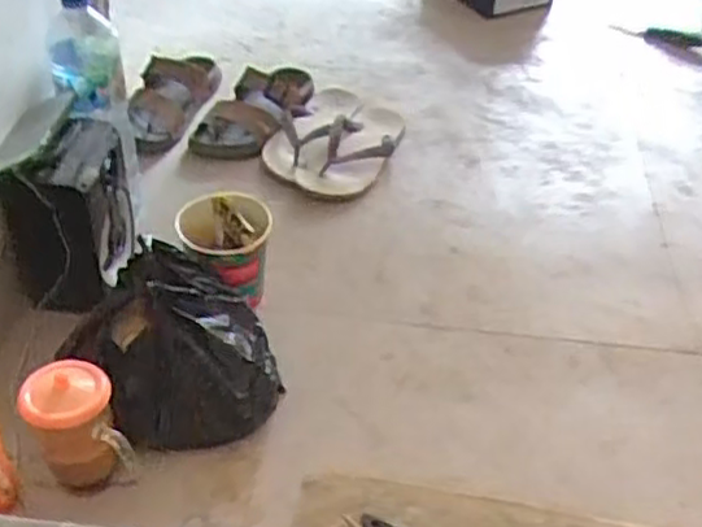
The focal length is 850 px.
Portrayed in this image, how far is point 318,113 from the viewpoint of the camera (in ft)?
4.215

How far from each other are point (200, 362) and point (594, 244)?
0.570 meters

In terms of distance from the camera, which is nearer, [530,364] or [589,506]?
[589,506]

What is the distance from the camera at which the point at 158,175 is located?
3.891 feet

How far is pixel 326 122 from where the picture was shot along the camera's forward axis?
4.139ft

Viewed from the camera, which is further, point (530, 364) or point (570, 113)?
point (570, 113)

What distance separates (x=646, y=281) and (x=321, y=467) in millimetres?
516

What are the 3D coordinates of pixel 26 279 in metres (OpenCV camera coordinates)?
(-0.361, 0.018, 0.935)

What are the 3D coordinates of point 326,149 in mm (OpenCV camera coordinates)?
(-35, -161, 1215)

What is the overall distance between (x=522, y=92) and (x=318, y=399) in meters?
0.690

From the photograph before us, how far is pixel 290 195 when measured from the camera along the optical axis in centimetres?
117.4

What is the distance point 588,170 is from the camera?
4.083 feet

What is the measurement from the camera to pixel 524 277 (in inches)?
42.98

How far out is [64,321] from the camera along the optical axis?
96.7 centimetres

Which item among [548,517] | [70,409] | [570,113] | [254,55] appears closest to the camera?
[70,409]

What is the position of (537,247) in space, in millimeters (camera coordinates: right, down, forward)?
(244, -21, 1131)

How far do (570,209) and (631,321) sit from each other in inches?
8.25

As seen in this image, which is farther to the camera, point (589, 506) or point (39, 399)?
point (589, 506)

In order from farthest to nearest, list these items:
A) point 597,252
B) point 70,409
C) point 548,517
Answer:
point 597,252 > point 548,517 > point 70,409

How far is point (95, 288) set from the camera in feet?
3.187

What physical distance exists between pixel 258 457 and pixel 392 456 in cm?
14.1

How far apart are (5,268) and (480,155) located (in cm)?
69.0

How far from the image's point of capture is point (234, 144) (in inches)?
47.80
